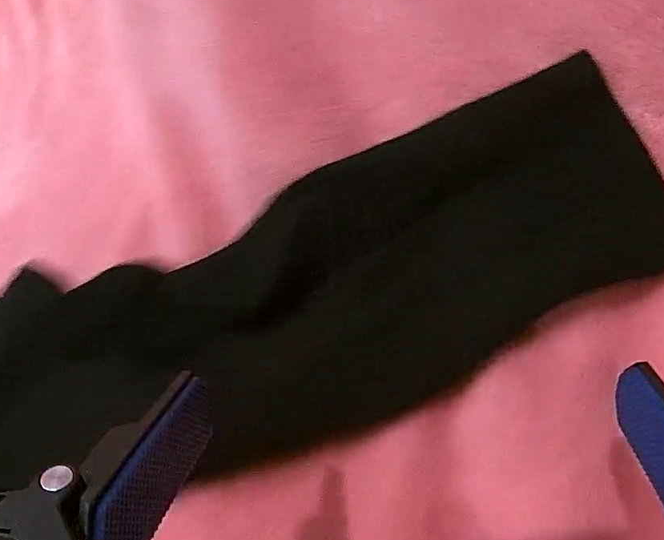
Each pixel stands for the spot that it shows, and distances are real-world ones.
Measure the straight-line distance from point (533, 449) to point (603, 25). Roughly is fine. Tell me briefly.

Looks like 149 mm.

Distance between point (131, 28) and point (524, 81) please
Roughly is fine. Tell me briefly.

~230 mm

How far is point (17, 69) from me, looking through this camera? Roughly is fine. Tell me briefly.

Roughly 506 mm.

